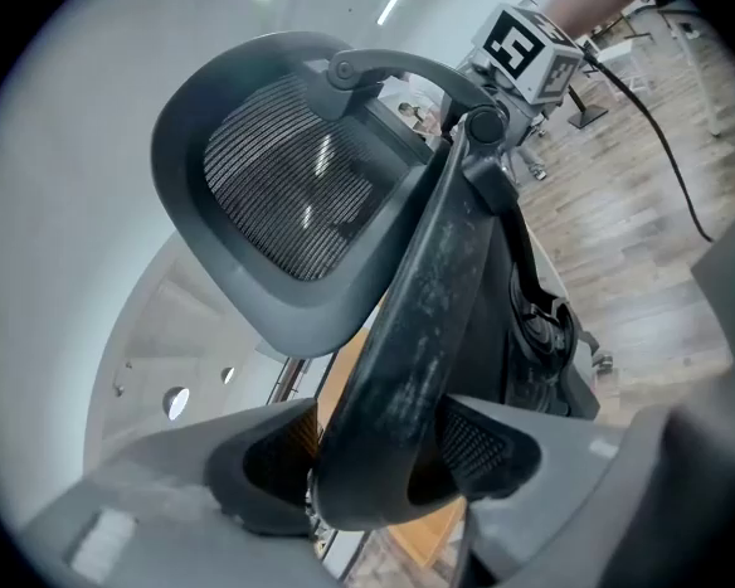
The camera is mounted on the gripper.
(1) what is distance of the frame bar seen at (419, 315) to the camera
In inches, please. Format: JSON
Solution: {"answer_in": 4.0}
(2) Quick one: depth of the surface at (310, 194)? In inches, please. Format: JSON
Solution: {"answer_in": 6.2}
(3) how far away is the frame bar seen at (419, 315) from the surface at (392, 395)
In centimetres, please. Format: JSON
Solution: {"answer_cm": 4.6}
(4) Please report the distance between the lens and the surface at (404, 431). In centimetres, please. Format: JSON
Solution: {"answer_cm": 9.0}
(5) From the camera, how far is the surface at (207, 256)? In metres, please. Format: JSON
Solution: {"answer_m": 0.138}
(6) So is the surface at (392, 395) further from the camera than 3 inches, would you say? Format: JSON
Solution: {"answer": true}
